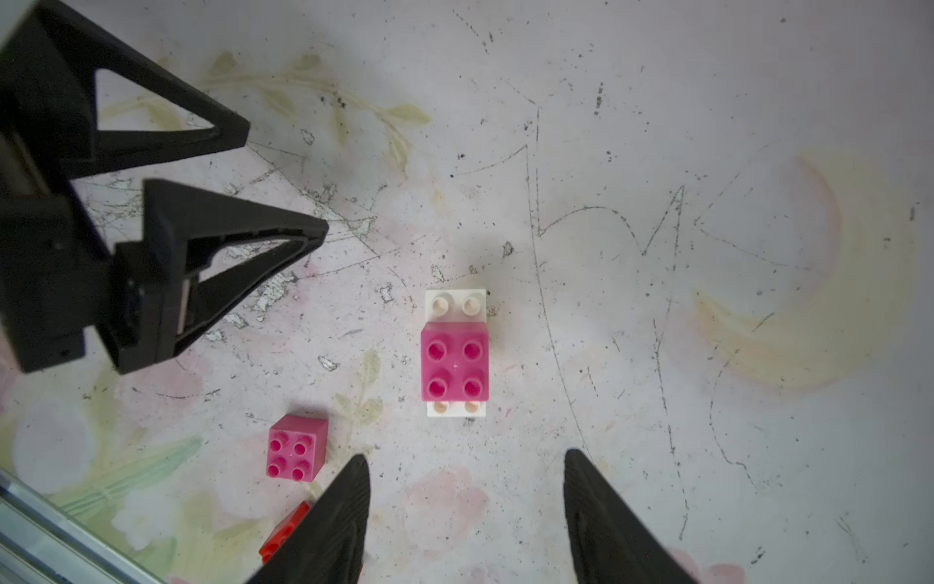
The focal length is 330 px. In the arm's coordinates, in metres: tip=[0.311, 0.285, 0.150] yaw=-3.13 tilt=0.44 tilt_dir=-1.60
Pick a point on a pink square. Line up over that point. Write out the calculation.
Pink square: pixel (454, 362)
Spot straight below the gripper: (462, 403)
Offset right in the image ≈ -0.004 m
Offset up in the image ≈ 0.017 m
Image right, in the arm's axes = (cos(yaw), sin(yaw)) = (cos(-3.13), sin(-3.13)) = (-1.000, -0.012)
Image up, in the arm's axes = (-sin(yaw), cos(yaw)) = (0.012, -1.000)
Move = offset right · image right + offset up · image up = -0.004 · (-1.000, -0.012) + 0.017 · (0.012, -1.000) = (0.004, -0.017) m
New position = tip + move = (0.311, 0.285) + (0.004, -0.017) = (0.315, 0.268) m
Length of the move = √(0.004² + (-0.017)²) = 0.017 m
Lined up to begin with (within 0.02 m)? 0.017 < 0.02, so yes
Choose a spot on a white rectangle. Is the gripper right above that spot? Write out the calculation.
White rectangle: pixel (456, 302)
Spot straight below the gripper: (462, 403)
Offset right in the image ≈ -0.004 m
Offset up in the image ≈ 0.041 m
Image right, in the arm's axes = (cos(yaw), sin(yaw)) = (cos(-3.13), sin(-3.13)) = (-1.000, -0.012)
Image up, in the arm's axes = (-sin(yaw), cos(yaw)) = (0.012, -1.000)
Move = offset right · image right + offset up · image up = -0.004 · (-1.000, -0.012) + 0.041 · (0.012, -1.000) = (0.004, -0.041) m
New position = tip + move = (0.311, 0.285) + (0.004, -0.041) = (0.315, 0.244) m
Length of the move = √(0.004² + (-0.041)²) = 0.041 m
Lined up (within 0.02 m)? 0.041 ≥ 0.02, so no
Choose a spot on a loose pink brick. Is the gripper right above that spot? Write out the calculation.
Loose pink brick: pixel (296, 447)
Spot straight below the gripper: (462, 403)
Offset right in the image ≈ -0.109 m
Offset up in the image ≈ -0.052 m
Image right, in the arm's axes = (cos(yaw), sin(yaw)) = (cos(-3.13), sin(-3.13)) = (-1.000, -0.012)
Image up, in the arm's axes = (-sin(yaw), cos(yaw)) = (0.012, -1.000)
Move = offset right · image right + offset up · image up = -0.109 · (-1.000, -0.012) + (-0.052) · (0.012, -1.000) = (0.108, 0.053) m
New position = tip + move = (0.311, 0.285) + (0.108, 0.053) = (0.419, 0.338) m
Length of the move = √(0.108² + 0.053²) = 0.120 m
Lined up (within 0.02 m)? 0.120 ≥ 0.02, so no
